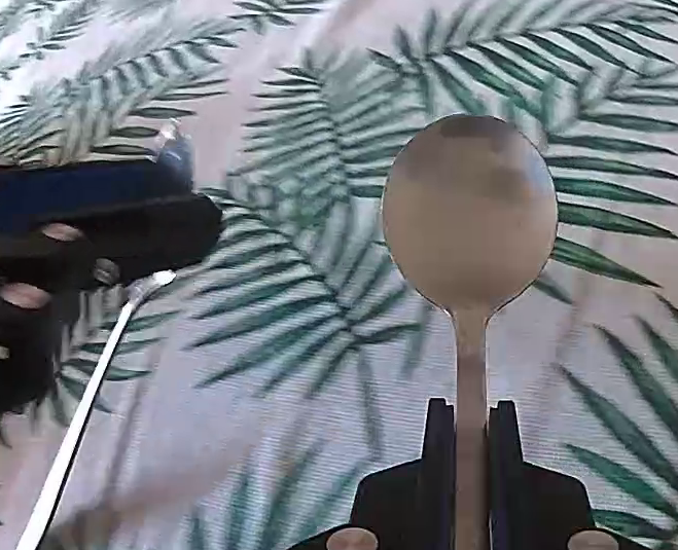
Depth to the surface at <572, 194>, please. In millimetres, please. 183 millimetres, roughly.
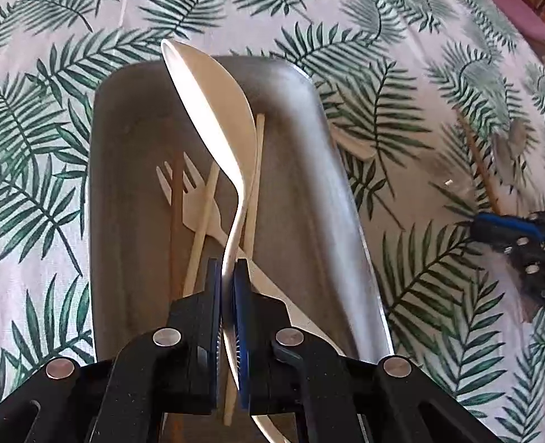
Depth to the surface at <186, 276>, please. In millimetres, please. 181 millimetres, roughly.
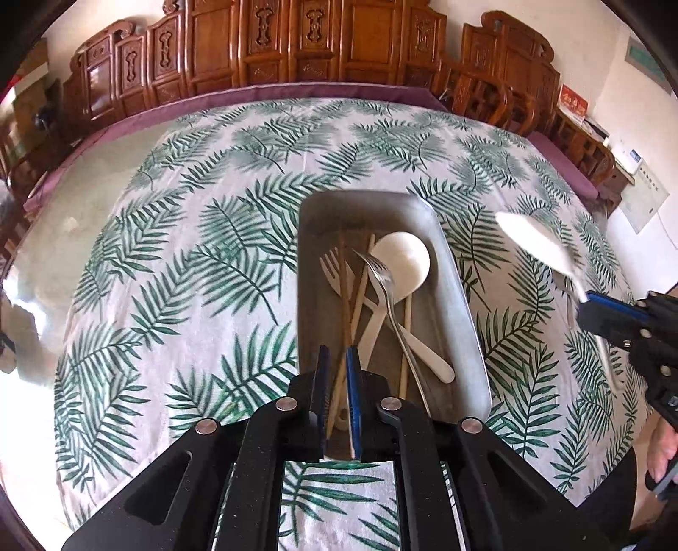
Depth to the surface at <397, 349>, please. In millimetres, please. 203 millimetres, roughly.
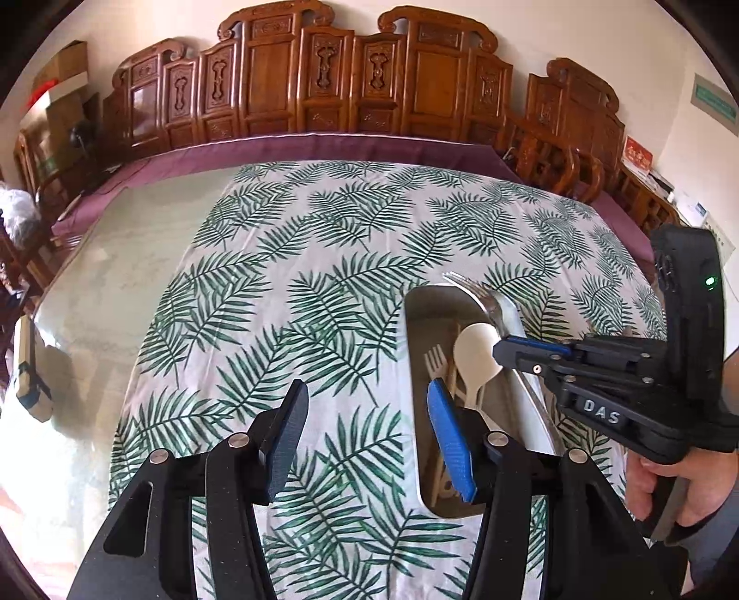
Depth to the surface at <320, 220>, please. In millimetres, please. 415 millimetres, roughly.
